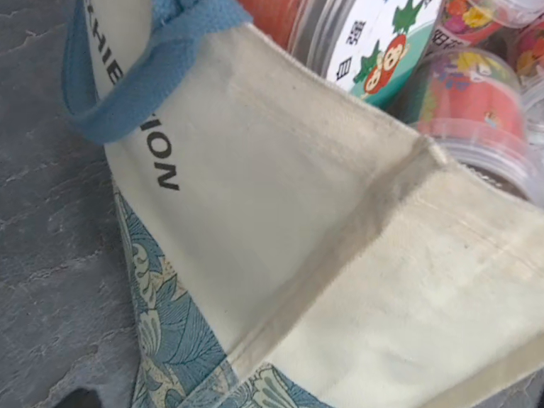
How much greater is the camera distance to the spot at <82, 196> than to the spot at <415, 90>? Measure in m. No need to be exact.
By about 0.13 meters.
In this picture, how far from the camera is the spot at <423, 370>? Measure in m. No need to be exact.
Close to 0.23 meters.
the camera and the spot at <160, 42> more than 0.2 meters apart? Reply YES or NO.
NO
